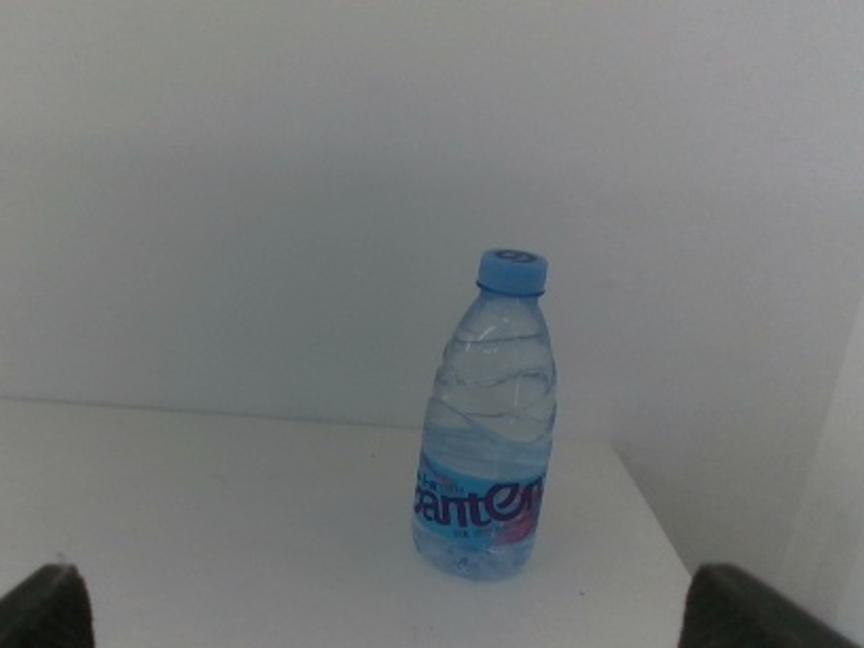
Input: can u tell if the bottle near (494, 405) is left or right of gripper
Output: right
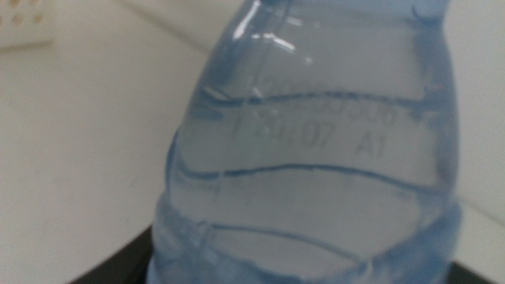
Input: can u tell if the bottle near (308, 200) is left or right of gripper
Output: right
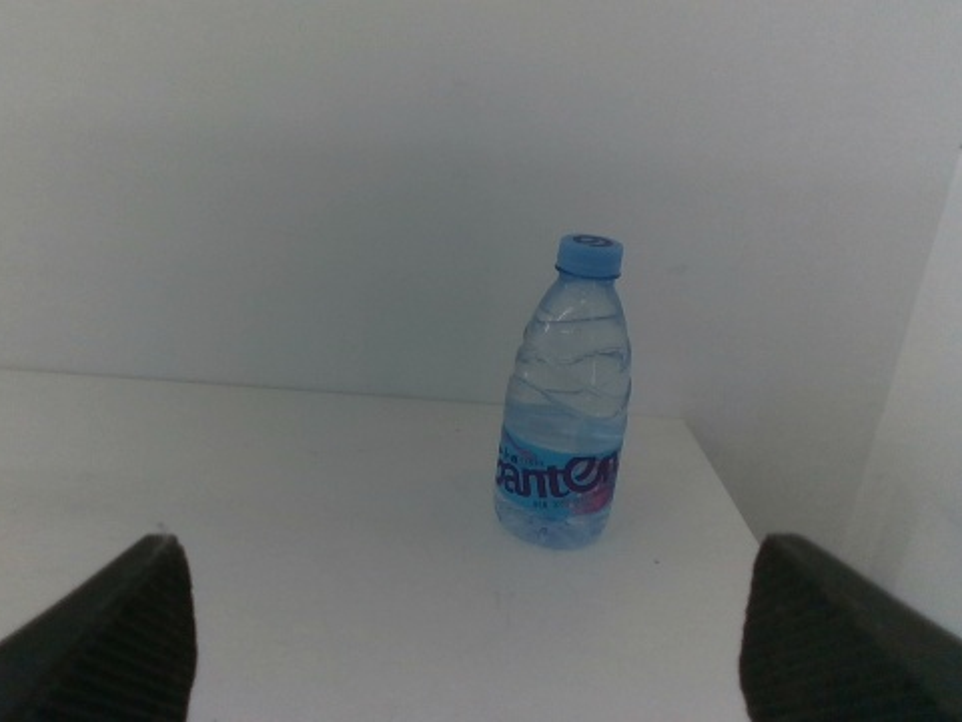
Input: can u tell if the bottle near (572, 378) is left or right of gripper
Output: right
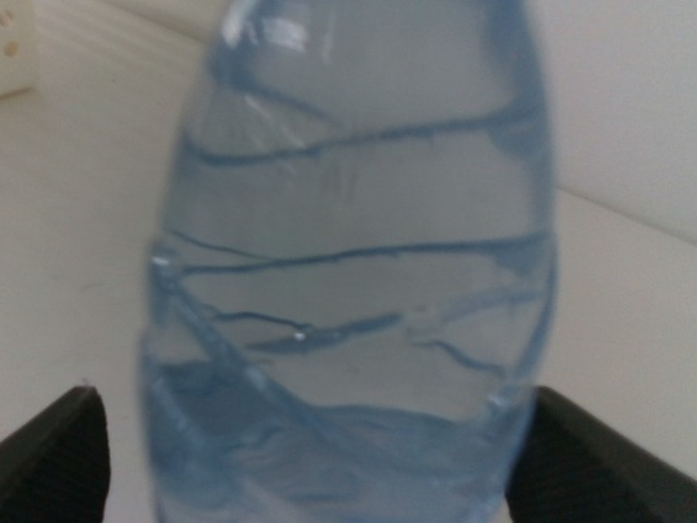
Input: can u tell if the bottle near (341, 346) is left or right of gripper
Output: right
